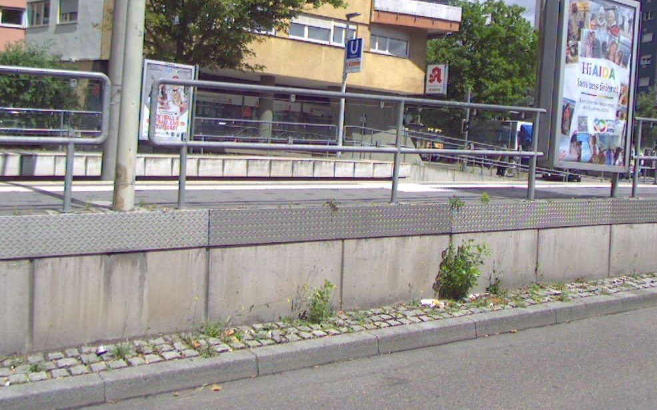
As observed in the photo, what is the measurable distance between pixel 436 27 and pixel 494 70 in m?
7.73

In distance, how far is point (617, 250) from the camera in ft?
25.0

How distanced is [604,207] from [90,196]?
5.39m

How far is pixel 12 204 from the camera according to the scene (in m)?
4.23

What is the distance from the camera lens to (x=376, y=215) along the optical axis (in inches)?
220

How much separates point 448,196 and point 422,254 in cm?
57

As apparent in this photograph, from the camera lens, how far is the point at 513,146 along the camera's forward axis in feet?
21.9

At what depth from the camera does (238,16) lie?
2433cm

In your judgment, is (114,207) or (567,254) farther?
(567,254)

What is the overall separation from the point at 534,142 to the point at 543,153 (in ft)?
0.50

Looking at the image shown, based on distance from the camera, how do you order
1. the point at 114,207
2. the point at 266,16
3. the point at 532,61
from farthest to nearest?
the point at 266,16 → the point at 532,61 → the point at 114,207

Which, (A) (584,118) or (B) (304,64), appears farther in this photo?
(B) (304,64)

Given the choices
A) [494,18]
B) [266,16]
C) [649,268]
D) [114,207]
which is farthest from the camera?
[494,18]

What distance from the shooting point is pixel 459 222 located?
241 inches

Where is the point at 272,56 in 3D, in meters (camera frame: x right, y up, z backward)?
(-2.59, 6.60, -29.84)

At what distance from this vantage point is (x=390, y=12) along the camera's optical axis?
32.6 metres

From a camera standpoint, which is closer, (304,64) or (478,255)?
(478,255)

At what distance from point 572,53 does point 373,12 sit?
26.6 m

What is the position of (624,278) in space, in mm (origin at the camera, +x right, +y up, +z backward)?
(3057, -722, -7151)

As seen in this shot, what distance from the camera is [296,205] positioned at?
510 centimetres

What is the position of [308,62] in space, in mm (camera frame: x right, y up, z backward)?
(-990, 6562, -30890)

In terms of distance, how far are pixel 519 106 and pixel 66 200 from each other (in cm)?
440

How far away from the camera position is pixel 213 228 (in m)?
4.75
